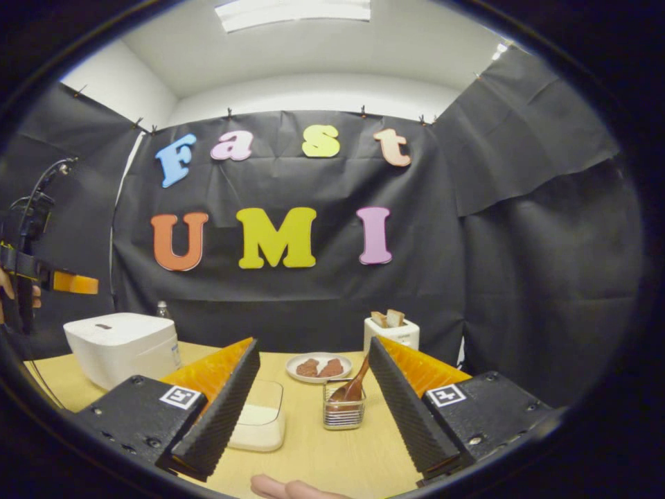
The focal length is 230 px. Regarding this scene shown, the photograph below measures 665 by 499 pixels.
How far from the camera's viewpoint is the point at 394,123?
1.170 meters

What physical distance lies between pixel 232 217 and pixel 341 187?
1.793ft

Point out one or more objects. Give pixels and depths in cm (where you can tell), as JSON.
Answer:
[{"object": "clear plastic box", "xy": [258, 419]}, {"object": "chopstick holder", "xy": [343, 409], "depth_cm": 30.9}]

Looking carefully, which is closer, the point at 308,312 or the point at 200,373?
the point at 200,373

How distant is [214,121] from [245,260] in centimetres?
102.1

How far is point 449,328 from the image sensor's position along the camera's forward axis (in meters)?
0.953

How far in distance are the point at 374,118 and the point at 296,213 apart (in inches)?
34.81

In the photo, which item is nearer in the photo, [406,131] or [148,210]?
[148,210]

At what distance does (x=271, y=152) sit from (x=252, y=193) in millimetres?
278

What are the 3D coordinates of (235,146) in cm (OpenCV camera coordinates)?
(-50.6, -63.6, 99.5)

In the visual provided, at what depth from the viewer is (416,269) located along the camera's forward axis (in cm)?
101.6

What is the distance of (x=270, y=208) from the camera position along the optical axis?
0.991 metres

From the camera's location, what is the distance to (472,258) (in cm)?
95.3

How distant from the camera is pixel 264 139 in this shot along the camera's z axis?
1036mm

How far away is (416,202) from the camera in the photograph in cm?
107.5

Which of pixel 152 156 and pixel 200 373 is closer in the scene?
pixel 200 373

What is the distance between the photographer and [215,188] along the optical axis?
37.95 inches

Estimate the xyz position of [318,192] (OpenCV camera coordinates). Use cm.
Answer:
(-6.0, -30.7, 102.2)
